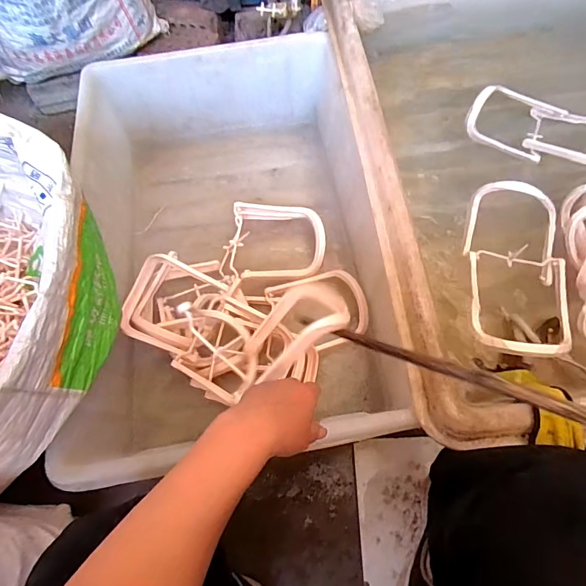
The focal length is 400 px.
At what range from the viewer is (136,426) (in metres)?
0.769

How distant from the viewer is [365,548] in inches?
27.28

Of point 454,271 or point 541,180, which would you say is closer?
point 454,271

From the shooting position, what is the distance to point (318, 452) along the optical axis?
761 millimetres

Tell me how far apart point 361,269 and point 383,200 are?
20.3cm

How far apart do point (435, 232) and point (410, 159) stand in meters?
0.189

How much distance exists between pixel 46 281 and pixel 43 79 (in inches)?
29.25

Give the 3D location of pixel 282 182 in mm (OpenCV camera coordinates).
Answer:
(-26, -264, 961)

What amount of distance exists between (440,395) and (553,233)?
1.446 feet

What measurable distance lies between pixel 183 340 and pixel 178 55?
2.011 feet

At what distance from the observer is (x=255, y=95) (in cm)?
97.2

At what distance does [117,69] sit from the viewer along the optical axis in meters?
0.847

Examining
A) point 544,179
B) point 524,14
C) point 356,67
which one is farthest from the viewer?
point 524,14

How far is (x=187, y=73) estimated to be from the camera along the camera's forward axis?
0.899 m

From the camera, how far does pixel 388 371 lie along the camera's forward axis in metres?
0.780

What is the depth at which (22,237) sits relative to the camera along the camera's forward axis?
0.720 metres

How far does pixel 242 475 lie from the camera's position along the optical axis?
0.324m

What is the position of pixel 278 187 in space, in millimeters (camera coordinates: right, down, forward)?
(-35, -249, 955)

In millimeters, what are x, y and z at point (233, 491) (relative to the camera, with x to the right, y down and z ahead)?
(-47, 157, 318)

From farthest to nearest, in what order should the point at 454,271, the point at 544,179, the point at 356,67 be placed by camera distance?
the point at 544,179 > the point at 356,67 > the point at 454,271

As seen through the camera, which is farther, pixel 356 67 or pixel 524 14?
pixel 524 14

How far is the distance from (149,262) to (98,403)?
0.882ft

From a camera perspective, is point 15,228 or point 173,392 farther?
point 173,392
